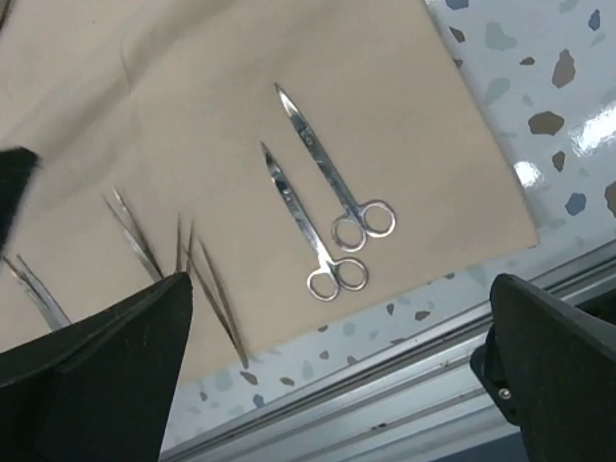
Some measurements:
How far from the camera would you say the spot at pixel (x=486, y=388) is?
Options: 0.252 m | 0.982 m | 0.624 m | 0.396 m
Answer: 0.396 m
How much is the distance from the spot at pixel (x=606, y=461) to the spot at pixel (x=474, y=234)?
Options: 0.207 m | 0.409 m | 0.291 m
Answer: 0.291 m
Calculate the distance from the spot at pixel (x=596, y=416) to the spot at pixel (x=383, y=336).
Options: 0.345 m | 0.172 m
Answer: 0.345 m
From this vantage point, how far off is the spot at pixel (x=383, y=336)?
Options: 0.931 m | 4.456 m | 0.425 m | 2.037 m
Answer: 0.425 m
